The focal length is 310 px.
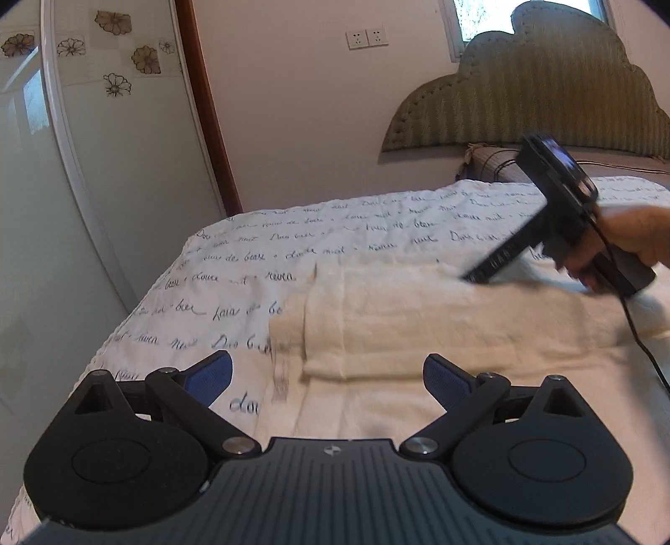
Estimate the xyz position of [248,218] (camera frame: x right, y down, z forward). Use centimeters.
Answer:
(-17.6, -13.6, 63.8)

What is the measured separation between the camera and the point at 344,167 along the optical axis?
1.36 m

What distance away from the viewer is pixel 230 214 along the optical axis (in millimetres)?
1483

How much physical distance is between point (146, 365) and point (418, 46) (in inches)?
56.87

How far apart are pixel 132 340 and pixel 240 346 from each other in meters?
0.16

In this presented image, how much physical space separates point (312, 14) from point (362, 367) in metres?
1.43

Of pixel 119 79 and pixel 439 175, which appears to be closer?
pixel 119 79

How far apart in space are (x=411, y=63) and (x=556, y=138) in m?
0.78

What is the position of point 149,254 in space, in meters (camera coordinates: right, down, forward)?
(-0.588, -0.092, 0.891)

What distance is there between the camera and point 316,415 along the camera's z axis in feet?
0.76

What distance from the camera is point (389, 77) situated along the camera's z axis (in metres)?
1.11

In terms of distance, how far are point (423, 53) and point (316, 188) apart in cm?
81.4

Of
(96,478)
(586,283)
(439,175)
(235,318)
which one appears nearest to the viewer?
(96,478)

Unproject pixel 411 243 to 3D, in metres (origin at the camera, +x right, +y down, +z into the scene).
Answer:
(0.115, -0.055, 0.434)

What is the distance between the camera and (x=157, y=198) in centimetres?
94.2

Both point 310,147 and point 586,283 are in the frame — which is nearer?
point 586,283

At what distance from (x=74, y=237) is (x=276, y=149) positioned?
3.278ft

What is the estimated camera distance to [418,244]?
1.403 ft

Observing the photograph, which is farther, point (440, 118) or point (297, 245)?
point (440, 118)

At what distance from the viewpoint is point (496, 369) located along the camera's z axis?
0.23 metres

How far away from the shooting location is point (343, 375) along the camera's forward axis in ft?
0.84

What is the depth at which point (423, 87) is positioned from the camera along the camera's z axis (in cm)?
109.2

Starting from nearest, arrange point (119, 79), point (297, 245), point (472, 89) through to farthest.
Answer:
point (297, 245) → point (119, 79) → point (472, 89)
